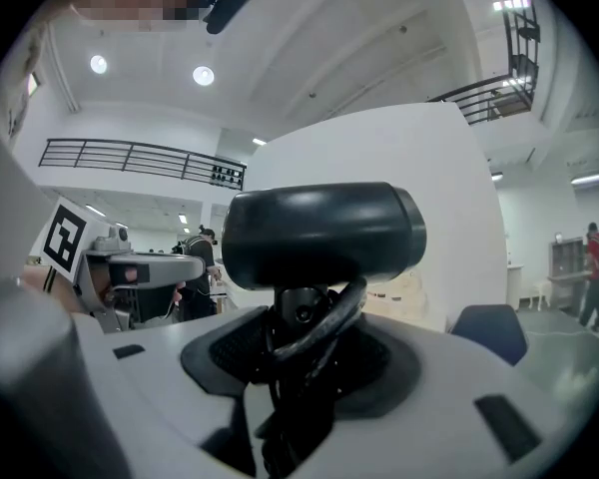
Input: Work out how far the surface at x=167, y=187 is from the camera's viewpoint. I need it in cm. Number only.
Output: 236.9
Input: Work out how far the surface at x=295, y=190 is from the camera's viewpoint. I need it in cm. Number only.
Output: 10.2
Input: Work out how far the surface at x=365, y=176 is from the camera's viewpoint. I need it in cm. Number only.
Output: 97.2
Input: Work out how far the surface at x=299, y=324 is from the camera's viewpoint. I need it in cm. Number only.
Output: 9.1
